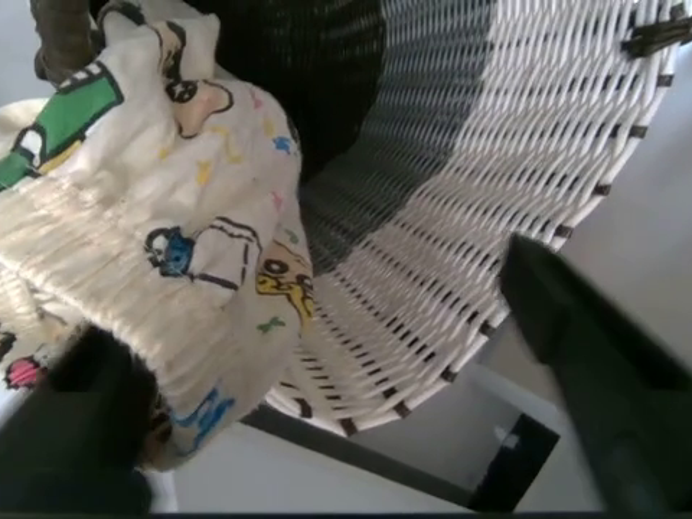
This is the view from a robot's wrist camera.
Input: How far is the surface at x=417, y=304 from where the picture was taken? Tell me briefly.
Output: Roughly 30.6 cm from the viewpoint.
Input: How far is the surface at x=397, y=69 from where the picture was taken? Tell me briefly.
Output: Roughly 47.2 cm from the viewpoint.
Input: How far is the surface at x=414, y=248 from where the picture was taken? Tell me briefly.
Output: Roughly 34.0 cm from the viewpoint.
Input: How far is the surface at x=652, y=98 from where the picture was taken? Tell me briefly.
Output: Roughly 26.9 cm from the viewpoint.
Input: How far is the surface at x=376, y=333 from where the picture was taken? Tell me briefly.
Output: Roughly 30.2 cm from the viewpoint.
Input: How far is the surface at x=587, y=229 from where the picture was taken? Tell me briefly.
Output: Roughly 89.7 cm from the viewpoint.
